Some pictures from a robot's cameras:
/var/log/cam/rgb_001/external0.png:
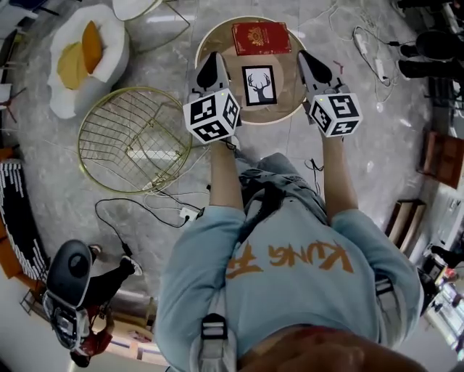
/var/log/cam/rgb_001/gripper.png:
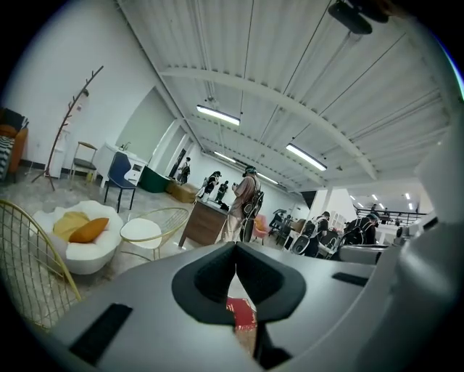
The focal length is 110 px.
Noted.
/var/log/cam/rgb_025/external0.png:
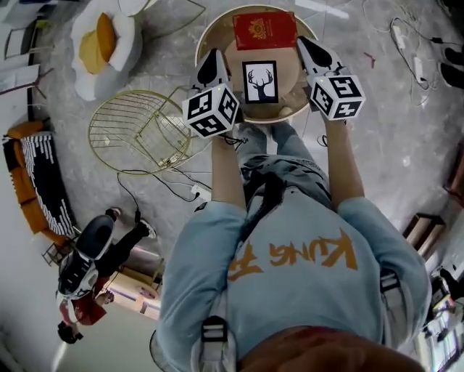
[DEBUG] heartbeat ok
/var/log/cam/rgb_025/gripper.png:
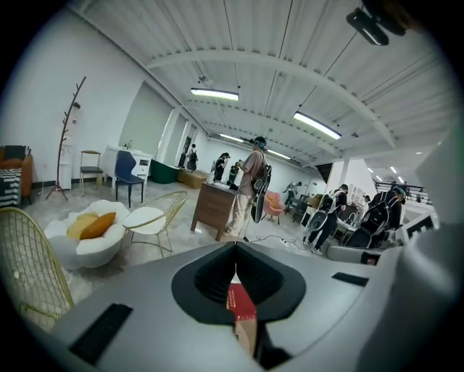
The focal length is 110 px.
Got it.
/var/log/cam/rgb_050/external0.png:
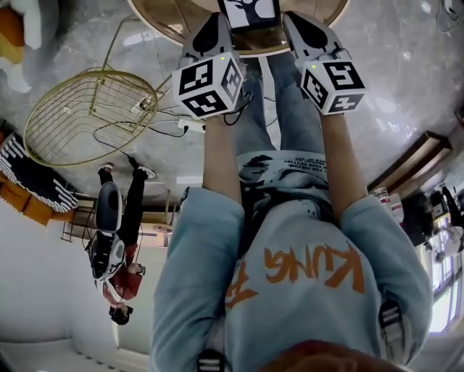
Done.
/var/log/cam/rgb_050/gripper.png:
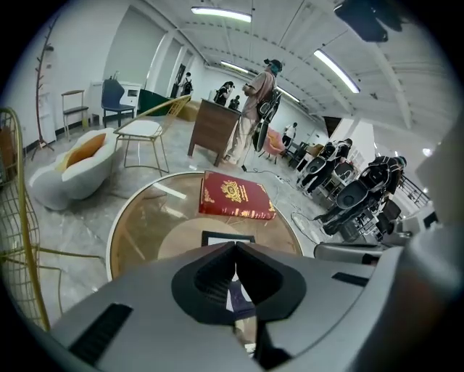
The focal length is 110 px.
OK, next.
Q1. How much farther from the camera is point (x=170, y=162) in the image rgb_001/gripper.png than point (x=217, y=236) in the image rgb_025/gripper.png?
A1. 8.6 ft

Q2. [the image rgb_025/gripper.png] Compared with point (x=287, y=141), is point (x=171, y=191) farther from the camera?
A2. No

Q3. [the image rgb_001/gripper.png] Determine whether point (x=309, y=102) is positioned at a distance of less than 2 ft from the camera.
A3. No

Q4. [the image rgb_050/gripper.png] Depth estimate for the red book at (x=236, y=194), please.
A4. 1.2 ft

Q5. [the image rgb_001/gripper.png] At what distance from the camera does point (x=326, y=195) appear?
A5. 9.3 ft

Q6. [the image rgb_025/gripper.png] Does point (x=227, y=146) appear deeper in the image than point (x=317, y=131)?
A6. Yes

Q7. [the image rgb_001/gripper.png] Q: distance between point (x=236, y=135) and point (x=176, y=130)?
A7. 6.8 ft

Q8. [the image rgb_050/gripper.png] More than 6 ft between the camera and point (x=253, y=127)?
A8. No

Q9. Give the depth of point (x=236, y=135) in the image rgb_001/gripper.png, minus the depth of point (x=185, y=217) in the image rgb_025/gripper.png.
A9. 5.3 ft

